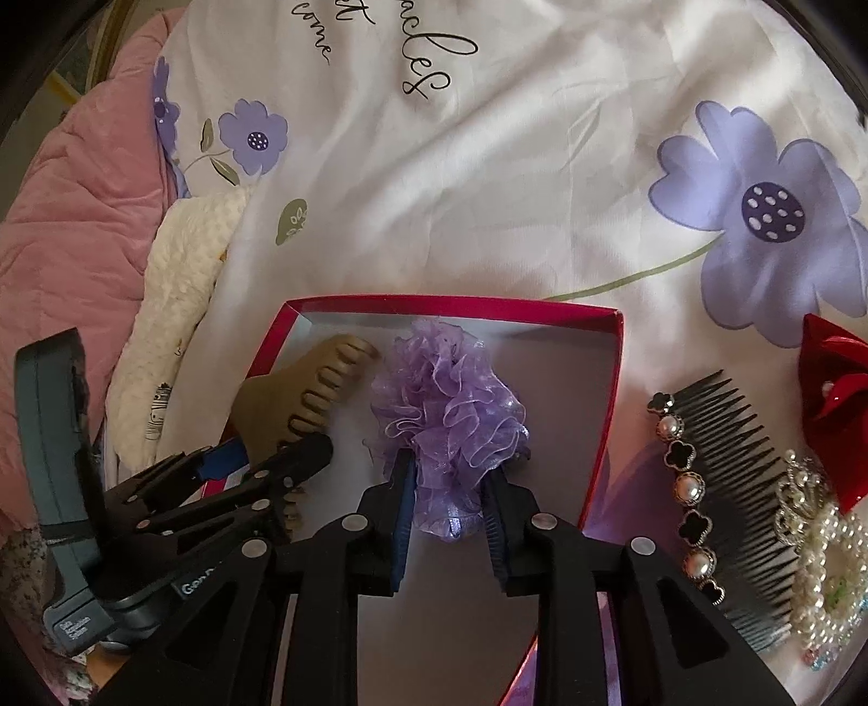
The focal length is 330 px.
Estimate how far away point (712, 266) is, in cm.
11.8
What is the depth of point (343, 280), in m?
0.222
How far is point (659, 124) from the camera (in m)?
0.125
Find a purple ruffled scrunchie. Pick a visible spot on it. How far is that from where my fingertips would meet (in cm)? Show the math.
Where the fingertips would meet: pixel (445, 463), depth ≈ 12.9 cm
Purple ruffled scrunchie: pixel (441, 403), depth ≈ 11.8 cm
Forward = object depth - fingertip depth = 11.8 - 12.9 = -1.1 cm
Right of the fingertips ≈ -0.1 cm
Down from the fingertips ≈ -2.5 cm
Straight-line distance = sqrt(forward^2 + right^2 + down^2) = sqrt((-1.1)^2 + (-0.1)^2 + (-2.5)^2) = 2.7 cm
